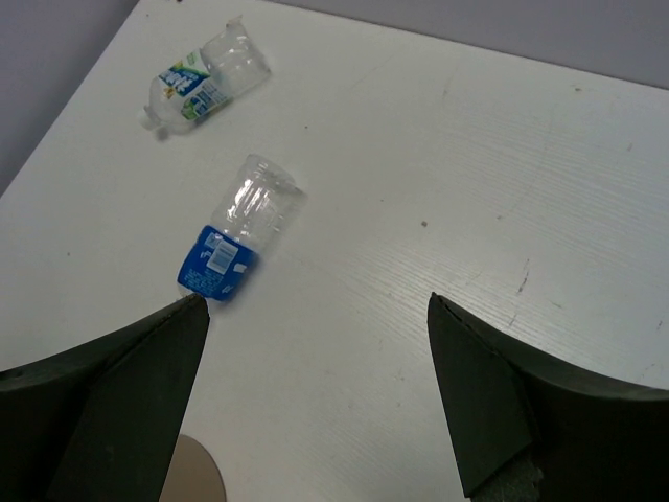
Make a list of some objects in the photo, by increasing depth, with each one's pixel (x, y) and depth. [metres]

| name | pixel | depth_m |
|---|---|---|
| brown round object | [193, 475] | 0.431 |
| clear plastic bottle | [262, 197] | 0.501 |
| clear plastic bottle | [230, 65] | 0.542 |

